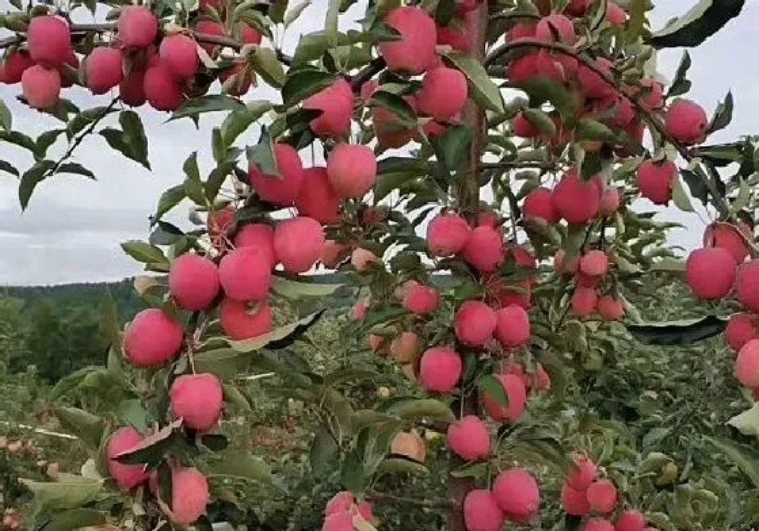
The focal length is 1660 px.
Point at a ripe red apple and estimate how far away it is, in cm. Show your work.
Location: (409, 41)
Opposite edges: (407, 72), (414, 6)
Apparent size = √((414 − 407)² + (72 − 6)²) = 66 px
Physical size ≈ 5.9 cm
Distance from the camera = focal length × physical size / apparent size = 1660 × 5.9 / 66 = 148.4 cm
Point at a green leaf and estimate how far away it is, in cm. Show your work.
Location: (679, 331)
Opposite edges: (628, 331), (725, 327)
Apparent size = √((725 − 628)² + (331 − 327)²) = 97 px
Physical size ≈ 9.4 cm
Distance from the camera = focal length × physical size / apparent size = 1660 × 9.4 / 97 = 160.9 cm
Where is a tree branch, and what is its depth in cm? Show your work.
Location: (611, 83)
Opposite edges: (519, 39), (728, 205)
Apparent size = √((728 − 519)² + (205 − 39)²) = 267 px
Physical size ≈ 26.4 cm
Distance from the camera = focal length × physical size / apparent size = 1660 × 26.4 / 267 = 164.1 cm
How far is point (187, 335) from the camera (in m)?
1.40
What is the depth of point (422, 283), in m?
1.92
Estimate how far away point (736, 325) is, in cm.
154.7
